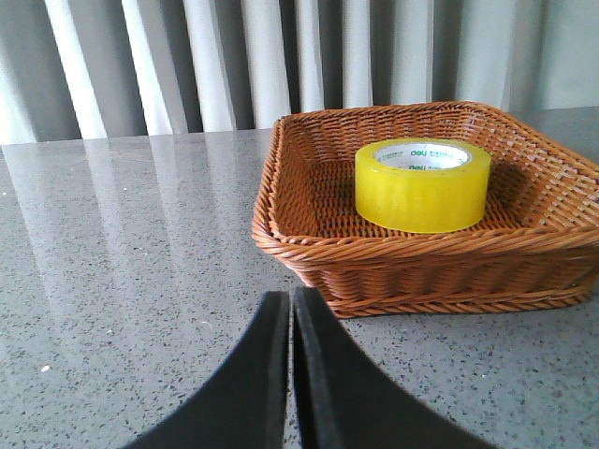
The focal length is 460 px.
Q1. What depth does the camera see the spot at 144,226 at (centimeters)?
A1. Its depth is about 44.5 centimeters.

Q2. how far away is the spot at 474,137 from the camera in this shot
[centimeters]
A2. The spot at 474,137 sits about 51.2 centimeters away.

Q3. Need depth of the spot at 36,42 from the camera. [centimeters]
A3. Approximately 73.0 centimeters.

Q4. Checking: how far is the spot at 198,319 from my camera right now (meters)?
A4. Its depth is about 0.306 meters.

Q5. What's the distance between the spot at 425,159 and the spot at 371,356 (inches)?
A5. Roughly 8.8 inches.

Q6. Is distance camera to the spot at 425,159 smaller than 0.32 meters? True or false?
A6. false

